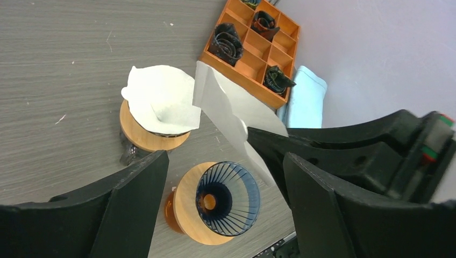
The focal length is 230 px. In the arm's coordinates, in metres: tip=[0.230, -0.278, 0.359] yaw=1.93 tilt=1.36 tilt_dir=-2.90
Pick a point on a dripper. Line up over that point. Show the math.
Dripper: pixel (226, 199)
Where the gripper would land: (137, 213)
Gap right in the picture: about 0.108 m
Gap up in the picture: about 0.014 m
Picture right, in the arm's axes = (cos(yaw), sin(yaw)) = (cos(1.93), sin(1.93)) = (-0.352, 0.936)
Picture up, in the arm's axes = (-sin(yaw), cos(yaw)) = (-0.936, -0.352)
Move = gap right * picture right + gap up * picture up = 0.108 * (-0.352, 0.936) + 0.014 * (-0.936, -0.352) = (-0.051, 0.096) m
New position = tip + move = (0.230, -0.278) + (-0.051, 0.096) = (0.179, -0.182) m
Length of the move = sqrt((-0.051)^2 + 0.096^2) = 0.109 m
Lined up already (within 0.02 m)? 0.109 >= 0.02, so no
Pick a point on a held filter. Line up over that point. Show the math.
Held filter: pixel (220, 107)
Where the gripper would land: (137, 213)
Gap right in the picture: about -0.001 m
Gap up in the picture: about 0.040 m
Picture right, in the arm's axes = (cos(yaw), sin(yaw)) = (cos(1.93), sin(1.93)) = (-0.352, 0.936)
Picture up, in the arm's axes = (-sin(yaw), cos(yaw)) = (-0.936, -0.352)
Move = gap right * picture right + gap up * picture up = -0.001 * (-0.352, 0.936) + 0.040 * (-0.936, -0.352) = (-0.037, -0.015) m
New position = tip + move = (0.230, -0.278) + (-0.037, -0.015) = (0.193, -0.293) m
Length of the move = sqrt((-0.037)^2 + (-0.015)^2) = 0.040 m
Lined up already (within 0.02 m)? 0.040 >= 0.02, so no
